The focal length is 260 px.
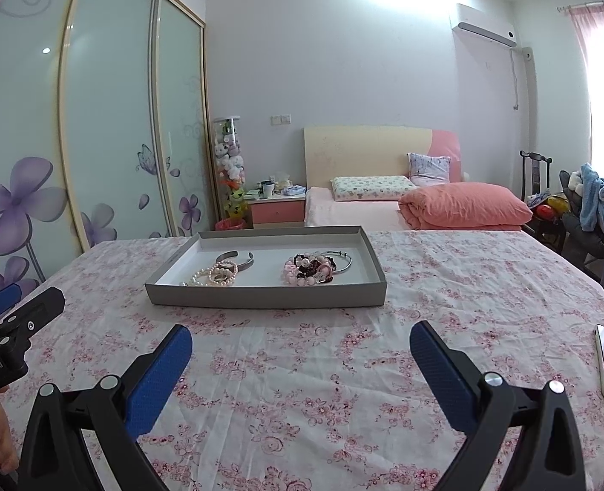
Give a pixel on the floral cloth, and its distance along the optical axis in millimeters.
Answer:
(302, 399), 198 millimeters

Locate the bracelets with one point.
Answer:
(311, 268)

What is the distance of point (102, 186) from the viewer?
38.67 inches

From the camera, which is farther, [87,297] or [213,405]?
[87,297]

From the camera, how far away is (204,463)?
13.6cm

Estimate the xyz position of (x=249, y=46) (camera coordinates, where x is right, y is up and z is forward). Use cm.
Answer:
(-47.6, 182.3, 186.9)

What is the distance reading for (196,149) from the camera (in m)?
1.985

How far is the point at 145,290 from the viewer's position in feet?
1.215

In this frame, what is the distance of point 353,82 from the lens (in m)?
1.984

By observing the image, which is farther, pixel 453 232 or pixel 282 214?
pixel 282 214

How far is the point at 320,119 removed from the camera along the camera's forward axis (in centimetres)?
213.7

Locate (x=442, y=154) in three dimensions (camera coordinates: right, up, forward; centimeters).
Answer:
(130.8, 84.6, 209.3)

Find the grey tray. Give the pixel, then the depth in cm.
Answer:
(259, 298), 31.2 cm

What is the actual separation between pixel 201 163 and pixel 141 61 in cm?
109.4

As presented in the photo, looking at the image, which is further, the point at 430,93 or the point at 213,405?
the point at 430,93

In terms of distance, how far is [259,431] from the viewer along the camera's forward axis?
0.168 metres

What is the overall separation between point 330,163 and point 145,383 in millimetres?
2297

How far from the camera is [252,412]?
186 millimetres

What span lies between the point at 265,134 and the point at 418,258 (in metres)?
2.127

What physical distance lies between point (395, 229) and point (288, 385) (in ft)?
4.229
